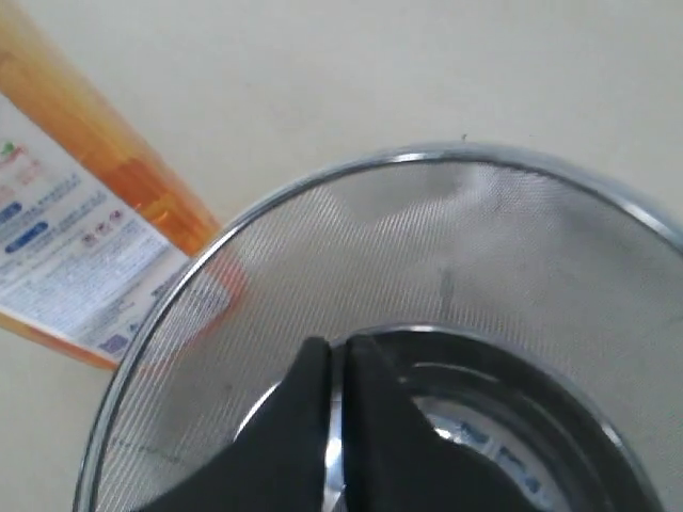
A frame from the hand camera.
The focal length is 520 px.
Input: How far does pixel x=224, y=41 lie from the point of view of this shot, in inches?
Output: 16.9
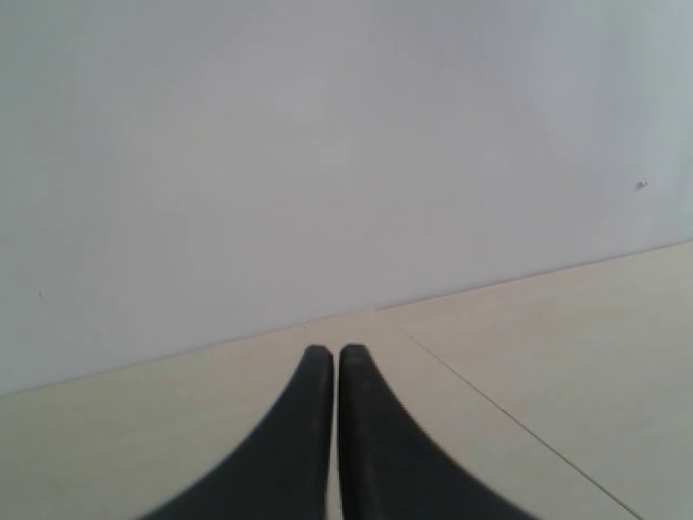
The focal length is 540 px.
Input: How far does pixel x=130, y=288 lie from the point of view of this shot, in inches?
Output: 21.6
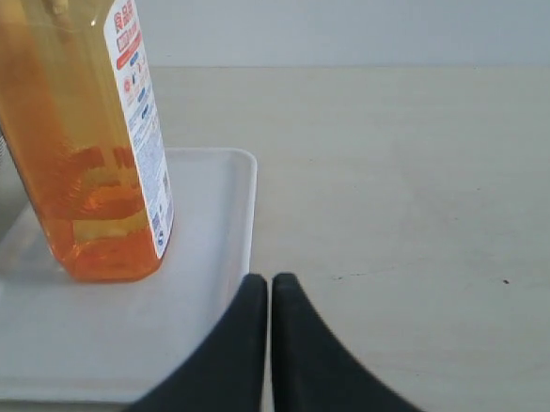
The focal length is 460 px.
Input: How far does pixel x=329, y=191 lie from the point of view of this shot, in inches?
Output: 16.4
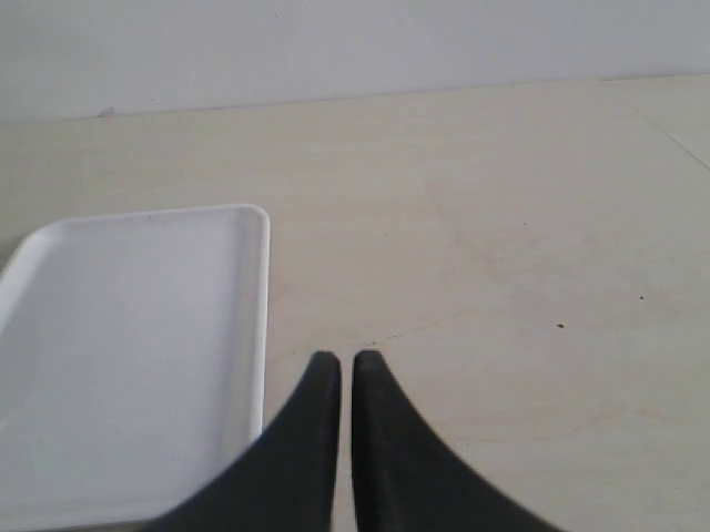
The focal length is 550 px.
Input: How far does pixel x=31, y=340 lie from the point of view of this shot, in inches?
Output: 14.0
